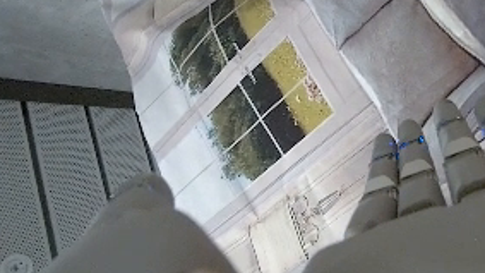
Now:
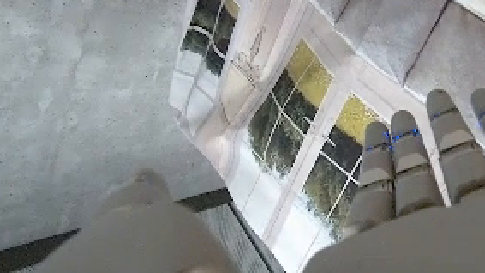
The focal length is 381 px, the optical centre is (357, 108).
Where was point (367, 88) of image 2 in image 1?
[304, 38]
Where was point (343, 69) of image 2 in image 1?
[287, 11]
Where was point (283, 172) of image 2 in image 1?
[195, 91]
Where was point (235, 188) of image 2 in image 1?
[140, 89]
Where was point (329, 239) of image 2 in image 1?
[221, 174]
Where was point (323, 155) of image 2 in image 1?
[240, 88]
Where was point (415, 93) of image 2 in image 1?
[348, 61]
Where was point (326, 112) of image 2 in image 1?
[257, 46]
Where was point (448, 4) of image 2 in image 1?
out of view
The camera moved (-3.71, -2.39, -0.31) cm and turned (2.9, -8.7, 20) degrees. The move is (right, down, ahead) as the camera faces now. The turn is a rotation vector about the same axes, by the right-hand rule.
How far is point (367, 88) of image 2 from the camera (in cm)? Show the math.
Same point in image 1: (304, 38)
Lens distortion: small, but non-square pixels can throw off triangulation
Depth by eye: about 68.1 cm
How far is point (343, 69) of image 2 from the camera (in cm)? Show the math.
Same point in image 1: (287, 11)
Lens distortion: small, but non-square pixels can throw off triangulation
Depth by eye: about 70.2 cm
